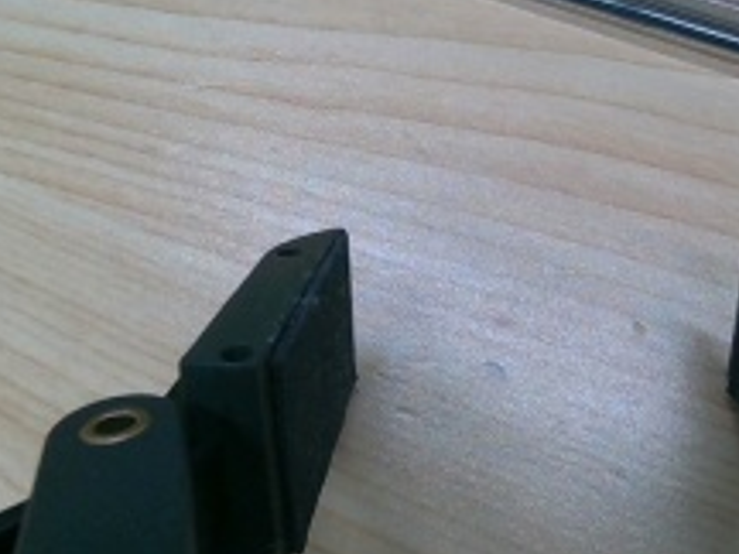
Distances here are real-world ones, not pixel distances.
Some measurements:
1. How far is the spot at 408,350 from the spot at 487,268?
around 1.8 centimetres
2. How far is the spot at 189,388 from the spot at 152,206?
around 6.7 centimetres
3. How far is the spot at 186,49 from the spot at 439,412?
around 8.5 centimetres
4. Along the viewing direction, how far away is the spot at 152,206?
around 12.8 centimetres
